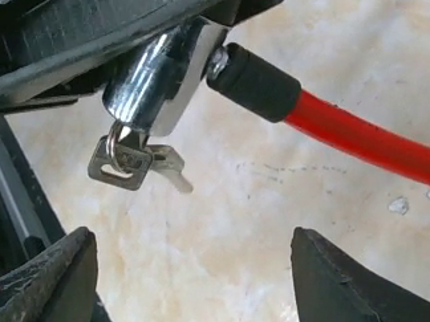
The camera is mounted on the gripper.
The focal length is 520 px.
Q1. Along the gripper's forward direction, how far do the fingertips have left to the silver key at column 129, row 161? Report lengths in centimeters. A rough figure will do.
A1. 2 cm

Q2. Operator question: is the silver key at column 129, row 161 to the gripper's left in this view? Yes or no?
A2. yes

